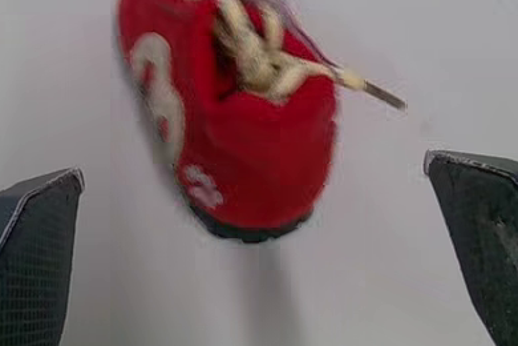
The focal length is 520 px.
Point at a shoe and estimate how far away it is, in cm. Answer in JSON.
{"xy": [238, 87], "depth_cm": 16.7}
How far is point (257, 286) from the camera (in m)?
0.186
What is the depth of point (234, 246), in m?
0.194
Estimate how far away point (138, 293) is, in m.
0.182
